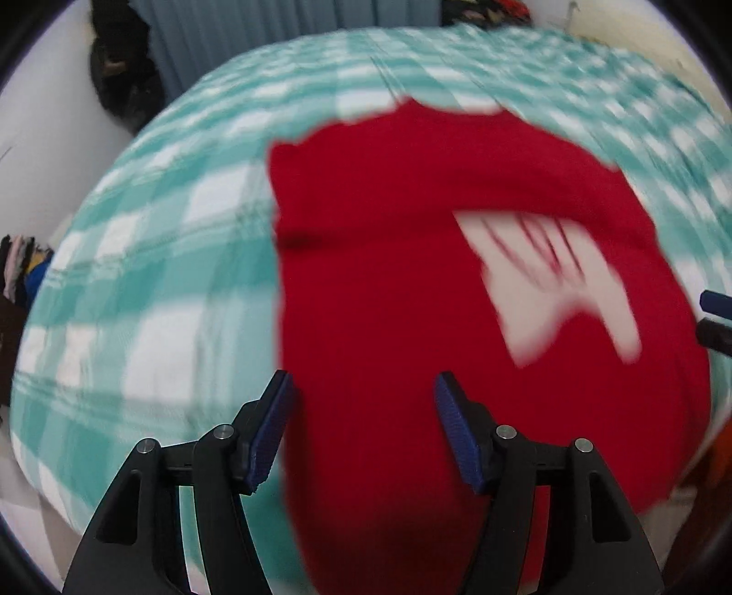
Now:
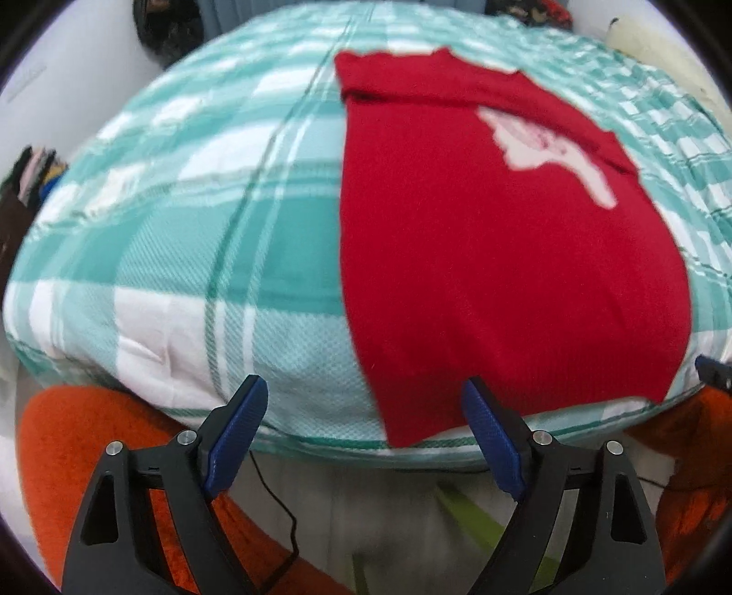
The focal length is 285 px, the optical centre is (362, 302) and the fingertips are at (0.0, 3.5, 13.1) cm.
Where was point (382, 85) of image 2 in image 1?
[332, 204]
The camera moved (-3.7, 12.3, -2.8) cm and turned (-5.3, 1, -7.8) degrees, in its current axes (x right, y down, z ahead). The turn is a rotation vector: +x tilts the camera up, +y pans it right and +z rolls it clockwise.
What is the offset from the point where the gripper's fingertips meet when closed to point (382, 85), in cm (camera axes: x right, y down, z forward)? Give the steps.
In image 1: (332, 204)
Lens distortion: too large to triangulate
Depth by eye ≈ 22.2 cm
Right of the camera ≈ 2.0 cm
Down from the camera ≈ -21.6 cm
From the fingertips = (right, down, depth) − fingertips = (2.0, -21.6, 22.2) − (0.0, 3.5, 13.1) = (2.0, -25.1, 9.1) cm
Between the fingers? no
